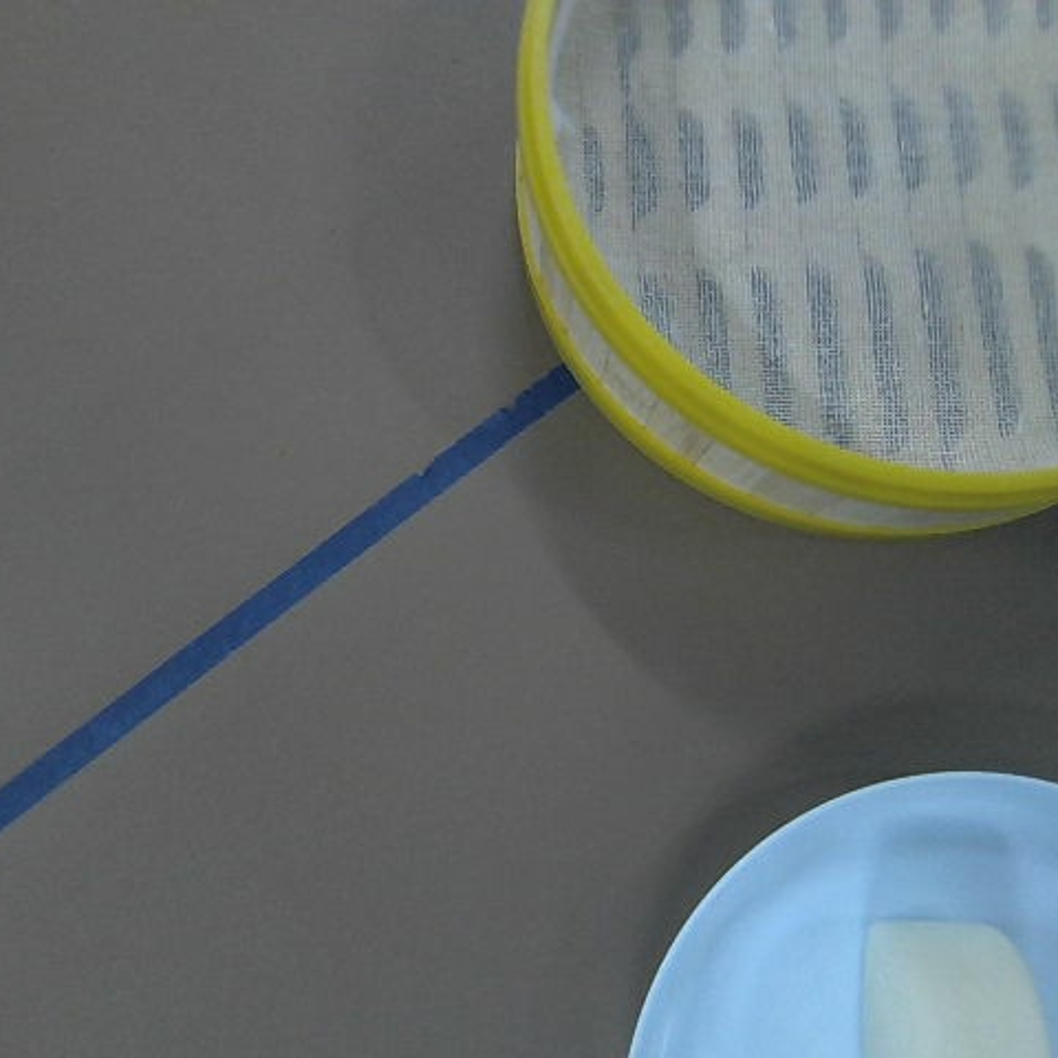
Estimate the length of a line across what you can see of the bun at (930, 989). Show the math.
Real size ≈ 4.2 cm
Edges: (865, 989), (1034, 989)
Size in pixels = 1034 − 865 = 169 px
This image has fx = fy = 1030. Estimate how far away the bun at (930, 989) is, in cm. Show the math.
Distance = focal length × real size ÷ size in pixels = 1030 × 4.2 ÷ 169 = 25.6 cm
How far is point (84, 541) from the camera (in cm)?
29.9
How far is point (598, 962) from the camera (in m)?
0.282
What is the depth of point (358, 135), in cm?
31.8
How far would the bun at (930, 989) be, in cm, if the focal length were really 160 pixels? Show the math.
Distance = focal length × real size ÷ size in pixels = 160 × 4.2 ÷ 169 = 4.0 cm
